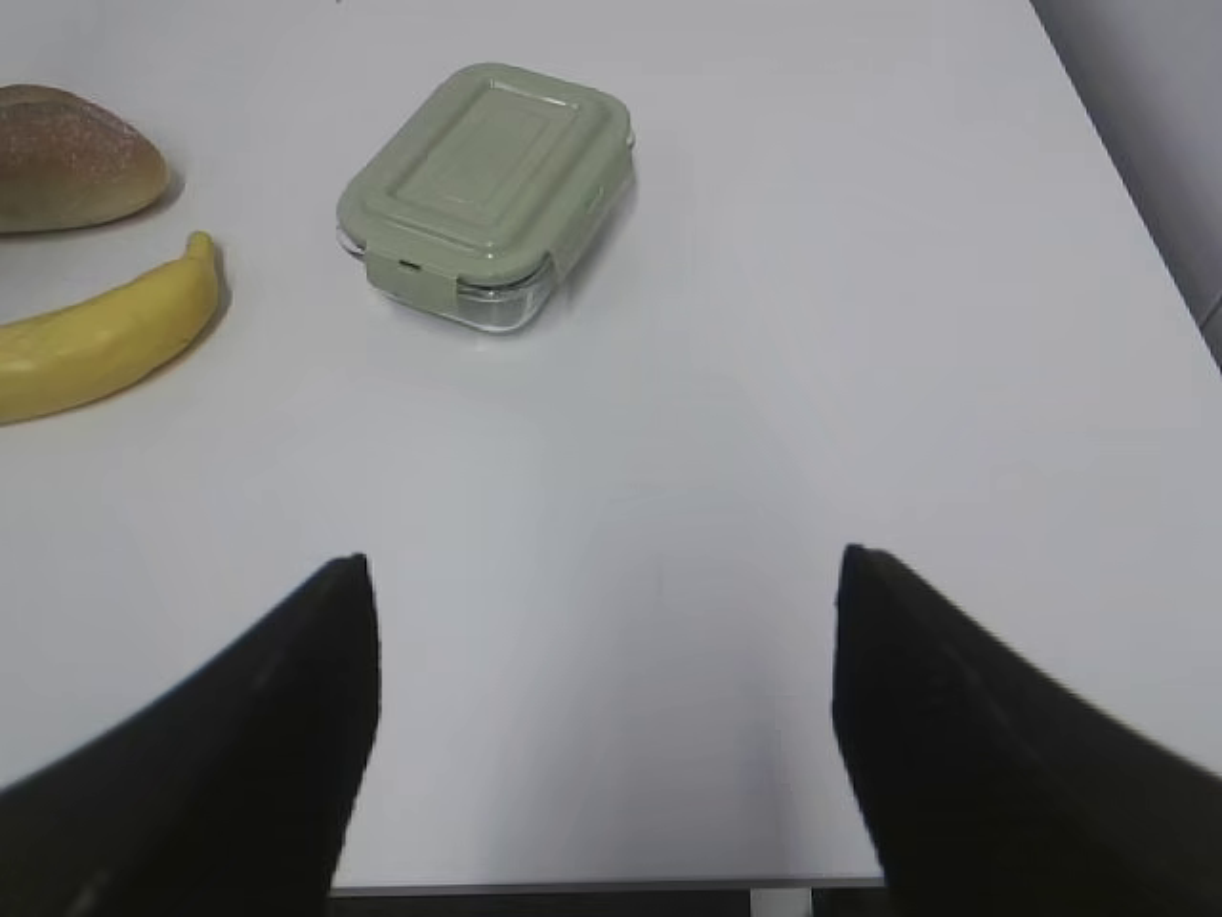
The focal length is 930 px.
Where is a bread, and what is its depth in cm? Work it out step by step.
Position in the image: (69, 159)
Edge pixels: (85, 100), (85, 228)
Apparent span = 228 - 100 = 128 px
True span ≈ 6.2 cm
Depth = focal length × true span / apparent span = 930 × 6.2 / 128 = 45.0 cm
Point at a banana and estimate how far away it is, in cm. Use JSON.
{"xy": [94, 335], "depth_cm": 39.8}
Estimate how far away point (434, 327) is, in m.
0.445
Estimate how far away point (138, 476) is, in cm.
39.6
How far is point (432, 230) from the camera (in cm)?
40.1
